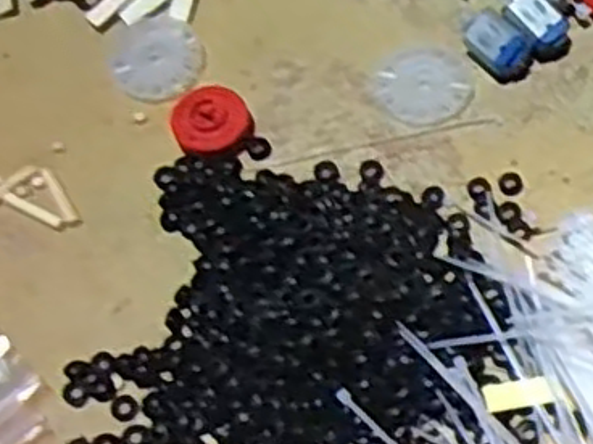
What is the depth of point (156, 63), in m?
0.45
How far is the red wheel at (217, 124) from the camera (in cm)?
43.8
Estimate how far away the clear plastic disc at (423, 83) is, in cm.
44.3
